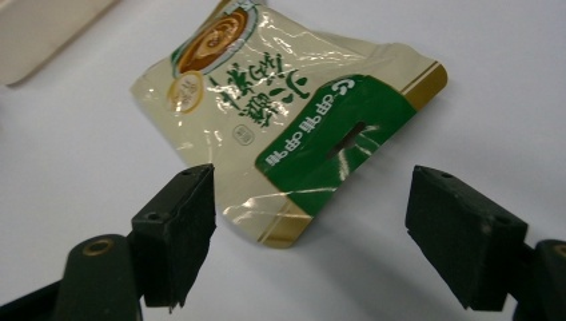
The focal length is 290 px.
- I need to know which is nearer the camera, the pouch at (287, 114) or point (62, 35).
- the pouch at (287, 114)
- what depth is point (389, 104) at
Report lengths in m.
- about 0.137 meters
- What's the 3D distance point (389, 104) to the pouch at (287, 114) in m?
- about 0.054 meters
